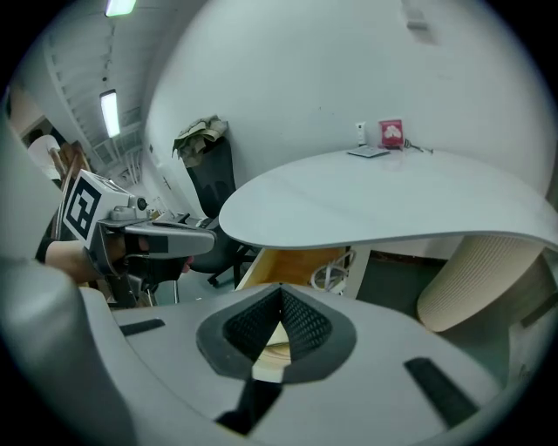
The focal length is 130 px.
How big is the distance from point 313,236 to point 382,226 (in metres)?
0.096

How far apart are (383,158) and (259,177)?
1.560 ft

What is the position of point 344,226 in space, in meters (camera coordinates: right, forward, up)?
(0.089, 0.177, -0.008)

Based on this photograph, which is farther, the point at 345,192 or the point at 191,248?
the point at 345,192

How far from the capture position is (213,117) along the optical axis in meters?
0.656

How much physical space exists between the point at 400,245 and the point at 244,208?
3.009 feet

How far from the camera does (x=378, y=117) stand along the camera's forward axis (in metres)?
0.384

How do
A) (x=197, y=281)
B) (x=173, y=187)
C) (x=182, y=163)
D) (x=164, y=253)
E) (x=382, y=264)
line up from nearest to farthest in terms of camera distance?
1. (x=164, y=253)
2. (x=382, y=264)
3. (x=197, y=281)
4. (x=182, y=163)
5. (x=173, y=187)

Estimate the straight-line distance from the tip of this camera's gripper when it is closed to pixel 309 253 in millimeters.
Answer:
324

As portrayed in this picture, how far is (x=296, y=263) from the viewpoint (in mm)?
415

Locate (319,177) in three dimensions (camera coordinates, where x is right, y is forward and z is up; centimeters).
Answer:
(10.6, 35.1, 12.0)

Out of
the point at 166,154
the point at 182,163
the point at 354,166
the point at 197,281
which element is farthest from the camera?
the point at 166,154

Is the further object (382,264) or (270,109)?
(382,264)

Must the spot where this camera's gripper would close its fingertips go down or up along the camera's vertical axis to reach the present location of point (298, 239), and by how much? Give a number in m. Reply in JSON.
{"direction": "up", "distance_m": 0.026}

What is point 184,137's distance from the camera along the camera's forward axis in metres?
0.640

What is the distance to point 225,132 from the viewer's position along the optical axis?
802 millimetres

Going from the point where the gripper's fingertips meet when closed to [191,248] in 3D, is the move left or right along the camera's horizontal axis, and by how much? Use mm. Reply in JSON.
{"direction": "left", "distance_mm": 89}

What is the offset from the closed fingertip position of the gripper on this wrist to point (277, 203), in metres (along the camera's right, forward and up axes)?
(-0.002, 0.188, 0.091)

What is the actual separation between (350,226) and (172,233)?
215 mm

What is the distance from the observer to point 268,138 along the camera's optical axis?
2.331 ft

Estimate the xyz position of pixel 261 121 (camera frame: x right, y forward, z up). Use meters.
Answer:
(-0.114, 0.660, 0.575)

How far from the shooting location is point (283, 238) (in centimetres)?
19.6

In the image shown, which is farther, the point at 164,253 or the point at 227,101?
the point at 227,101

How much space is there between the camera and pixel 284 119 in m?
0.597

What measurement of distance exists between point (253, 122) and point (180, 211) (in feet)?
10.860

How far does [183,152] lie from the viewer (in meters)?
0.742

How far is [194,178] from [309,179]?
102.8cm
